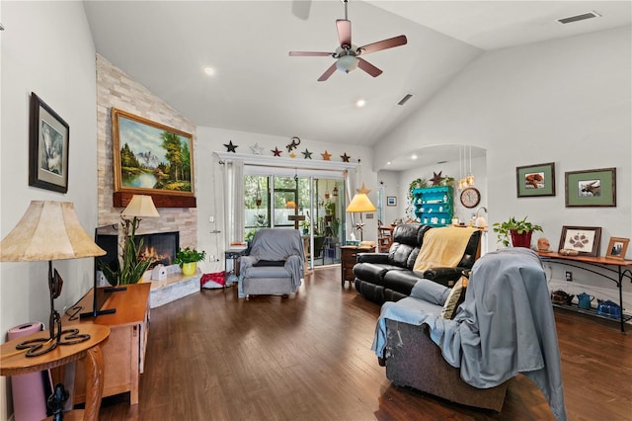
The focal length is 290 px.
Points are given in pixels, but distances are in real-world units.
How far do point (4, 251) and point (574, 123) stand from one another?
5591 mm

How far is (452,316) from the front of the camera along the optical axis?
2049 millimetres

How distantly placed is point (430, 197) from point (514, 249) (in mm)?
7431

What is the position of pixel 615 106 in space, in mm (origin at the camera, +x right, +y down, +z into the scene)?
(3653, -1270, 3539)

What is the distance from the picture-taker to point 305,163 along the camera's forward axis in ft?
20.9

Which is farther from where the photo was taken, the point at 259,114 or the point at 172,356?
the point at 259,114

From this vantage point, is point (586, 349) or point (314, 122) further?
point (314, 122)

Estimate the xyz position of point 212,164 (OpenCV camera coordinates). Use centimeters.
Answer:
(-194, -86, 545)

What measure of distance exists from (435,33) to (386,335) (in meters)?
4.08

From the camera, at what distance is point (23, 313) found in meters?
1.69

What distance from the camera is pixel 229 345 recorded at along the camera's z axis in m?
2.85

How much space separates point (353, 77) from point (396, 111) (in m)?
1.56

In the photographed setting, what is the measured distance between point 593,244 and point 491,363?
3145 mm

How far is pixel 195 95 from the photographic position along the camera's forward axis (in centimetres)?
459

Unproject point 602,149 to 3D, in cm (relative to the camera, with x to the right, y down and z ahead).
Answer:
(361, -76, 365)

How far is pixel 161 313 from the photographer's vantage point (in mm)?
3760

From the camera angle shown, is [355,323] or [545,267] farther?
[545,267]

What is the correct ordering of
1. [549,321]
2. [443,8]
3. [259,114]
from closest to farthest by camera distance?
[549,321] < [443,8] < [259,114]

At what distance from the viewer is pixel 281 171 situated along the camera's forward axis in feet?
20.3

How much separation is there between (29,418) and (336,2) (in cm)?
426

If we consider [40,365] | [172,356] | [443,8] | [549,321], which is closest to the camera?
[40,365]

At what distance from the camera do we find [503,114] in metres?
4.55

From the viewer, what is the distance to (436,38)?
4168mm
